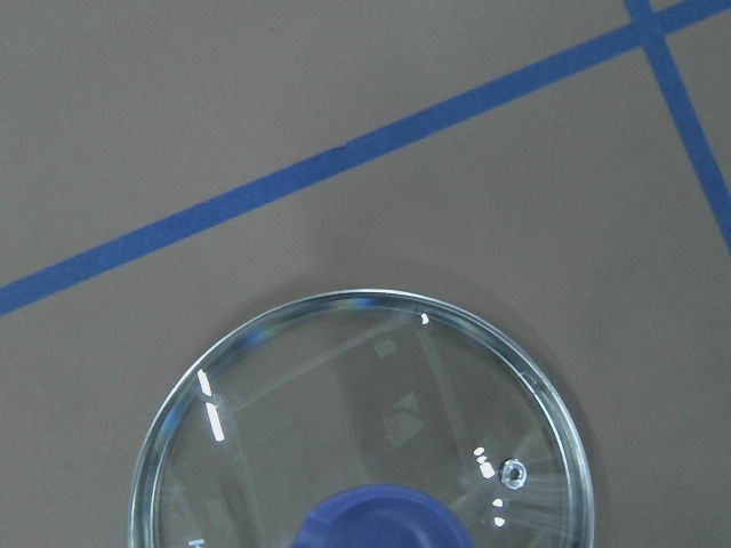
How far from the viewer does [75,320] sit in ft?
0.658

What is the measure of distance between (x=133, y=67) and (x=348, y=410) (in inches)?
6.12

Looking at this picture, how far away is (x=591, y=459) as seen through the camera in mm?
213

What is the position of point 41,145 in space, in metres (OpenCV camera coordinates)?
(-0.122, -0.049, 0.200)

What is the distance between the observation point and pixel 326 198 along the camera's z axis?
0.206m

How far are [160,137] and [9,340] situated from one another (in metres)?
0.096

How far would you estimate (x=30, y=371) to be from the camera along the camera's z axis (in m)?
0.200

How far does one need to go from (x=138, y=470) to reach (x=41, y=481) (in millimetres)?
37

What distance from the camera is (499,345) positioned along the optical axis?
20.9cm

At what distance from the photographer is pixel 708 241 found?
0.216 meters

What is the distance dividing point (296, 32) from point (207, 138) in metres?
0.054

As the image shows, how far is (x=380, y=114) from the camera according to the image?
0.207 meters

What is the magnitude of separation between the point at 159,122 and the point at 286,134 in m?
0.048

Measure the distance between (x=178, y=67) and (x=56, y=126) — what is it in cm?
5.1

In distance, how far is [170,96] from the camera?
202 millimetres

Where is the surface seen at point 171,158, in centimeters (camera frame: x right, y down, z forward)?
(-7.4, -4.5, 20.3)

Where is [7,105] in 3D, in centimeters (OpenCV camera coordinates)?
(-13.5, -6.4, 19.9)

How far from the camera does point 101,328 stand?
0.660 ft
